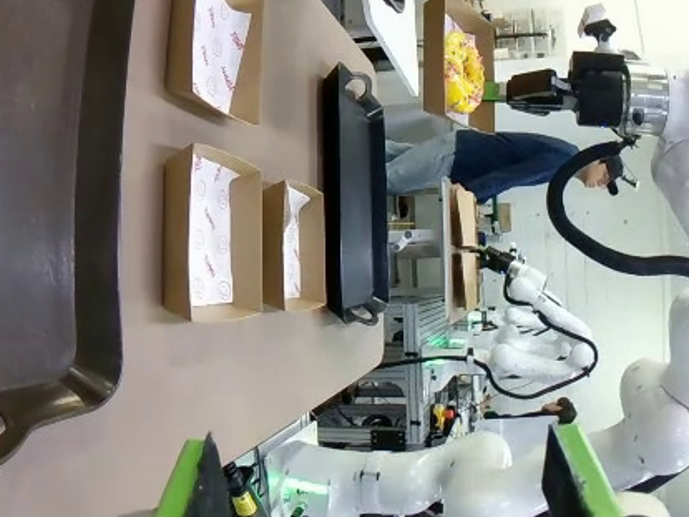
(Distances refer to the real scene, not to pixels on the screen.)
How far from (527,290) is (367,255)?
188.9 centimetres

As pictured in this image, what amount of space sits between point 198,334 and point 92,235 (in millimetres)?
191

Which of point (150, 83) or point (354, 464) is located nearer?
point (150, 83)

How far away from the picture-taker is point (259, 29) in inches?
24.18

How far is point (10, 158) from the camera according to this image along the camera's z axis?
321 mm

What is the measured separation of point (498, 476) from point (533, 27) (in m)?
4.435

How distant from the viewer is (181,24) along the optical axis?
0.484 metres

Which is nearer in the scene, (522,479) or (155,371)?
(155,371)

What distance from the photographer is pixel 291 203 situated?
0.728m

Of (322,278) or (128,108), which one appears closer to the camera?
(128,108)

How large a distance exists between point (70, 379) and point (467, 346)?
270.9cm

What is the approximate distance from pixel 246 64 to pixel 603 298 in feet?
14.175

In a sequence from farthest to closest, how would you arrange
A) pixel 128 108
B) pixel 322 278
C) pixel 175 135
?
1. pixel 322 278
2. pixel 175 135
3. pixel 128 108

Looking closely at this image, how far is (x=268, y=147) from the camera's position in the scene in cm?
70.2

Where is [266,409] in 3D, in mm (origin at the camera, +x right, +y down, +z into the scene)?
(-91, 173, 676)

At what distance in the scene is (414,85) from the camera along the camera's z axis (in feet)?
5.136

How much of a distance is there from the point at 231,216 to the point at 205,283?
0.247ft

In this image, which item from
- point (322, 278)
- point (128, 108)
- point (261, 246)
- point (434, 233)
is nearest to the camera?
point (128, 108)

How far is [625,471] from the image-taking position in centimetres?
78.2

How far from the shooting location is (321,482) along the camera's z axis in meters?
1.014

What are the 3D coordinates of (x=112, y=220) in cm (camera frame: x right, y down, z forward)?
(-15.4, -2.5, 37.9)

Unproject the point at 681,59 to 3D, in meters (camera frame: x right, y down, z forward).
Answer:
(2.649, -1.589, 4.074)

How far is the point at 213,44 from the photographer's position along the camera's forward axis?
0.543 metres
